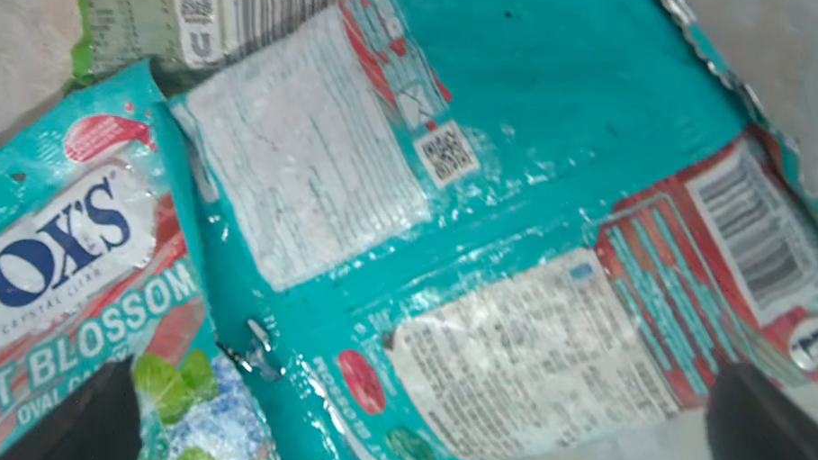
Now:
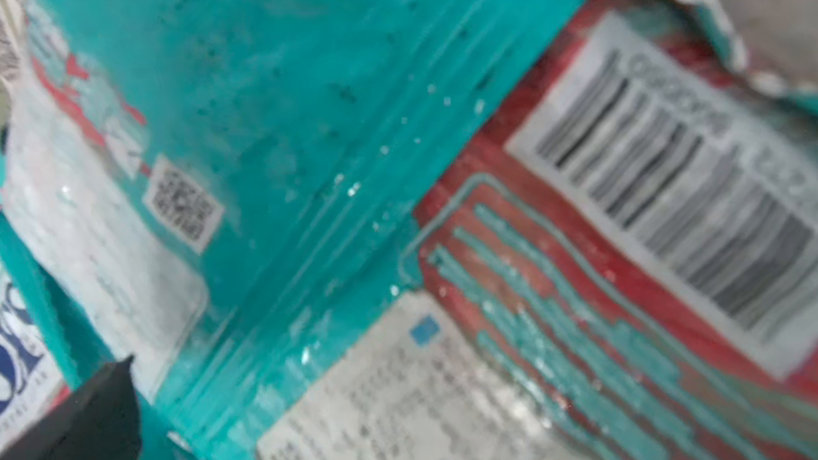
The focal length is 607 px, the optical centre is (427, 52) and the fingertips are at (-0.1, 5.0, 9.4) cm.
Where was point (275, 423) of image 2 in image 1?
[423, 314]
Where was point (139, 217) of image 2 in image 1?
[399, 151]
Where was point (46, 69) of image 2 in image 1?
[366, 38]
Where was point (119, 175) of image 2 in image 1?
[398, 122]
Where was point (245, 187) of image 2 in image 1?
[508, 158]
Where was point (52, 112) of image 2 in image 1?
[349, 64]
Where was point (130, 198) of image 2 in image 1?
[398, 138]
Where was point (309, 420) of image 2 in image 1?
[454, 315]
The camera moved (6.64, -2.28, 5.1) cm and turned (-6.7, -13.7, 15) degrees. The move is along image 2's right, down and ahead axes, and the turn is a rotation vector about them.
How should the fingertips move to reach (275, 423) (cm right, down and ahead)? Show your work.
Same point in image 1: (423, 314)
Lens distortion: small
Without the rotation = (423, 314) rotated by (6.7, 13.7, -15) degrees = (626, 216)
Parallax in x = 626 - 275 = 351 px
Pixels from centre = 626 - 427 = 199 px
Depth = (focal length × move right - pixels from centre × move ahead) / parallax = (607 × 6.64 - 199 × 5.1) / 351 = (4030.48 - 1014.9) / 351 = 3015.58 / 351 = 8.6 cm
Right of the camera ≈ -2.1 cm
Down from the camera ≈ 4.9 cm
From the fingertips = (right, down, depth) - fingertips = (-2.1, 4.9, 8.6) - (-0.1, 5.0, 9.4) = (-2.0, -0.1, -0.8) cm
Between the fingers? maybe
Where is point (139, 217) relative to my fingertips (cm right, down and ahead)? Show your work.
Same point in image 1: (399, 151)
Lens distortion: small
Without the rotation = (399, 151) rotated by (6.7, 13.7, -15) degrees = (561, 66)
Parallax in x = 561 - 139 = 422 px
Pixels from centre = 561 - 427 = 134 px
Depth = (focal length × move right - pixels from centre × move ahead) / parallax = (607 × 6.64 - 134 × 5.1) / 422 = (4030.48 - 683.4) / 422 = 3347.08 / 422 = 7.9 cm
Right of the camera ≈ -3.7 cm
Down from the camera ≈ 2.0 cm
From the fingertips = (right, down, depth) - fingertips = (-3.7, 2.0, 7.9) - (-0.1, 5.0, 9.4) = (-3.6, -3.0, -1.5) cm
Between the fingers? no
